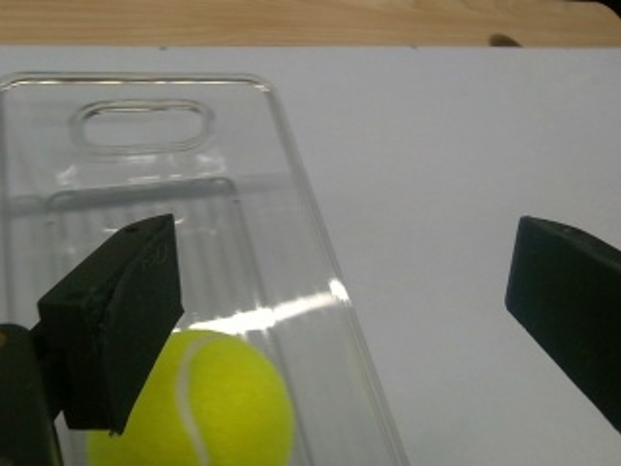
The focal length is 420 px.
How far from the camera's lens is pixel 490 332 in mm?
250

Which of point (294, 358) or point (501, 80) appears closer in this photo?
point (294, 358)

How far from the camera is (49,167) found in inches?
8.48

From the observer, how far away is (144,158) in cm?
23.4

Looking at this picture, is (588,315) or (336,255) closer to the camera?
(588,315)

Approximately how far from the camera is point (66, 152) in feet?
0.729

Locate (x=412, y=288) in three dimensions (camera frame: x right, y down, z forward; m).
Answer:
(0.059, 0.032, 0.247)

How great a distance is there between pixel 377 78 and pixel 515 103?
130mm

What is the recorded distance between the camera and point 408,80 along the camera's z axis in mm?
328

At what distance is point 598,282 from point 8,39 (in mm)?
321

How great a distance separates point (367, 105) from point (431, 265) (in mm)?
123

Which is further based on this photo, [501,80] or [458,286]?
[501,80]

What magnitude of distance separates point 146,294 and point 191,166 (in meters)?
0.171

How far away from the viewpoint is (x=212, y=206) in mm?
233

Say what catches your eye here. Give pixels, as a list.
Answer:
- clear plastic tray (317, 233)
- yellow-green felt tennis ball (200, 402)

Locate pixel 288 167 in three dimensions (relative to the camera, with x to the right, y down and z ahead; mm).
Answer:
(-14, -40, 259)

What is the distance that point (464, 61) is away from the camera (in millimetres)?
363

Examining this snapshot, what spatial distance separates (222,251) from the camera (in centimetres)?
22.3
